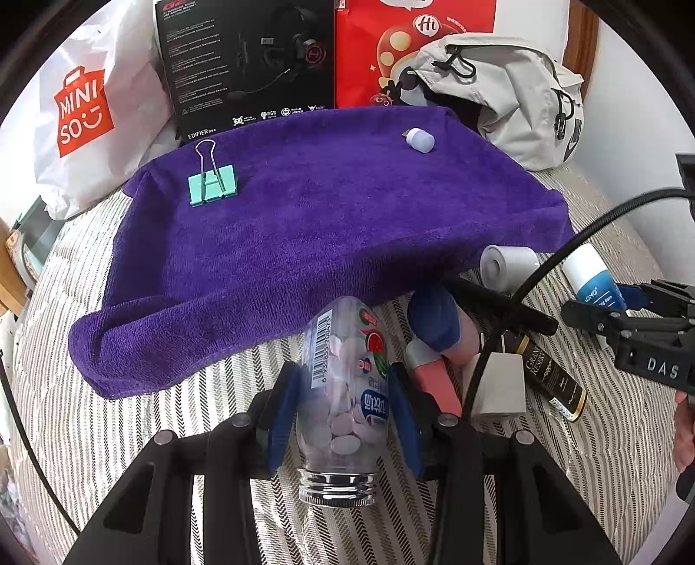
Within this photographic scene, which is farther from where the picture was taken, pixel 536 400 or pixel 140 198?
pixel 140 198

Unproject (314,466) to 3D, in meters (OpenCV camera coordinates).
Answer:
(-0.010, 0.060, 0.083)

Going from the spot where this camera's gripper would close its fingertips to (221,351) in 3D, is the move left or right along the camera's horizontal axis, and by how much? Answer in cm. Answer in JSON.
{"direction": "left", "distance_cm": 6.2}

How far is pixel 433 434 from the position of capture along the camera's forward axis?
0.231 ft

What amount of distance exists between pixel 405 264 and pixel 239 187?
0.531ft

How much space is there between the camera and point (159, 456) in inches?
2.09

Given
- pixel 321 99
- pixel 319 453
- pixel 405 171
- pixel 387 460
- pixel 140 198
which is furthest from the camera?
pixel 321 99

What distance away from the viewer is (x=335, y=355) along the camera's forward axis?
0.316 feet

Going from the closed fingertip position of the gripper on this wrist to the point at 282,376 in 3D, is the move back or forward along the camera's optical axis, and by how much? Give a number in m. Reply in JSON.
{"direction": "back", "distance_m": 0.030}

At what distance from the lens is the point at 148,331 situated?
0.097m

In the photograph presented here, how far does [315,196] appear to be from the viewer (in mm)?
192

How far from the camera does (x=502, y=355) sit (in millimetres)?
105

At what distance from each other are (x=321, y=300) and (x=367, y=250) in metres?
0.031

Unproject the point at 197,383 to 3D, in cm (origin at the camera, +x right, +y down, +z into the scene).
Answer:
(-7.7, 4.4, 12.1)

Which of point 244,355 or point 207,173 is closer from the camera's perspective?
point 244,355

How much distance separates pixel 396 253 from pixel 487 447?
89mm

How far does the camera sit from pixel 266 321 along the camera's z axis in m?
0.120

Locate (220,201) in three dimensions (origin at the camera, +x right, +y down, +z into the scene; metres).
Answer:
(-0.102, -0.083, 0.193)

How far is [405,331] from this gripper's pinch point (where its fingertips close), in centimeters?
3.9

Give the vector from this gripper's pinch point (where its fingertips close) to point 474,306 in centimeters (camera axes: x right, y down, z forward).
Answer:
(7.3, -3.2, 0.6)

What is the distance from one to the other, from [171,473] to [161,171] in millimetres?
254

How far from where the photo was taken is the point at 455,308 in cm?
11.1

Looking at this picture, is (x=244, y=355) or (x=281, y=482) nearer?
(x=281, y=482)

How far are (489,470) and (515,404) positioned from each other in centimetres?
4.5

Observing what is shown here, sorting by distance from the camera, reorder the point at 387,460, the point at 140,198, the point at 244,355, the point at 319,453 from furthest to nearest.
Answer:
the point at 140,198, the point at 244,355, the point at 387,460, the point at 319,453

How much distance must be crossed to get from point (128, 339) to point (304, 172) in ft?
0.614

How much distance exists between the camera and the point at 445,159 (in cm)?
23.4
